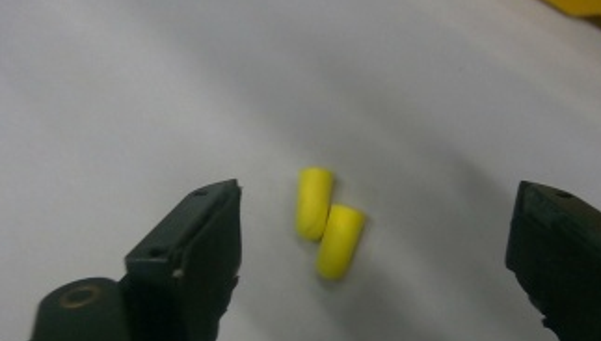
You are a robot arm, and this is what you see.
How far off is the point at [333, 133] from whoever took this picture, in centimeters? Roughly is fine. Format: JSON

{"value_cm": 16}

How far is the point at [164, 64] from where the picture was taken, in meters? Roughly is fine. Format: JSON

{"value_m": 0.18}

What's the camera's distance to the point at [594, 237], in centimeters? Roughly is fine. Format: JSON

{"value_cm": 7}

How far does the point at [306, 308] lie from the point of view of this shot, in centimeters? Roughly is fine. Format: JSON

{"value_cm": 14}

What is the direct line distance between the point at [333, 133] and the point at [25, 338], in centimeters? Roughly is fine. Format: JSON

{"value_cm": 13}

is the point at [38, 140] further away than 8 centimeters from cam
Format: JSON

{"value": true}

